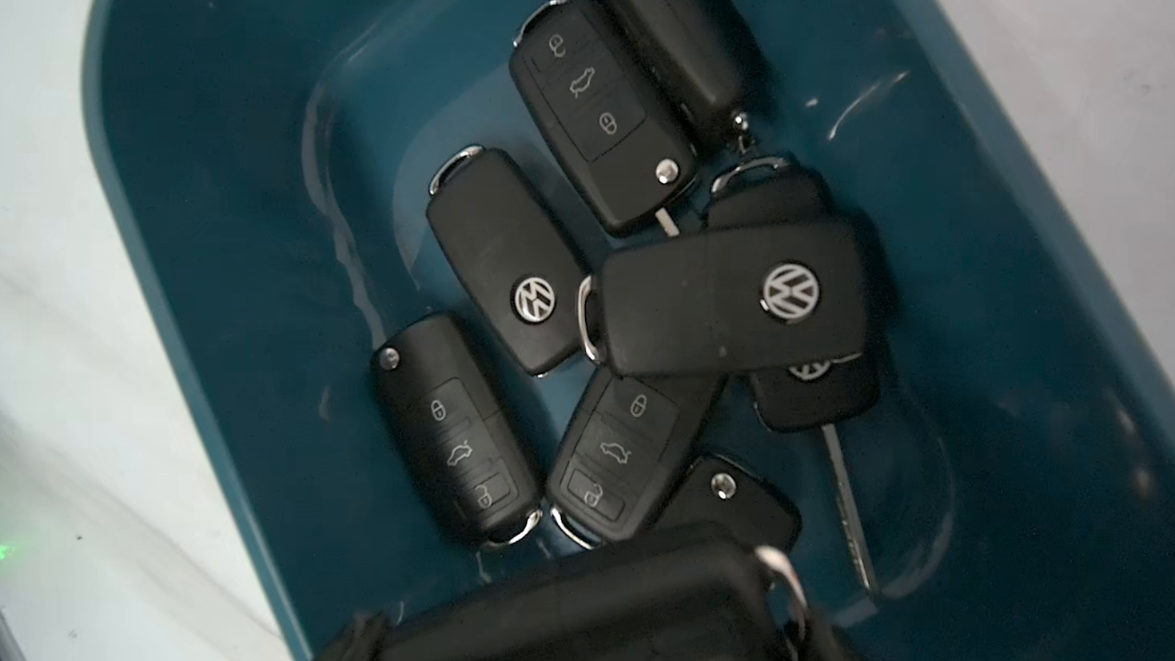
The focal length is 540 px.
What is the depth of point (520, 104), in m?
0.174
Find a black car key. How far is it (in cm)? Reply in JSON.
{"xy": [468, 463], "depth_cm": 15.4}
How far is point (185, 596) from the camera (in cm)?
19.5
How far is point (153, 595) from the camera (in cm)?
19.7
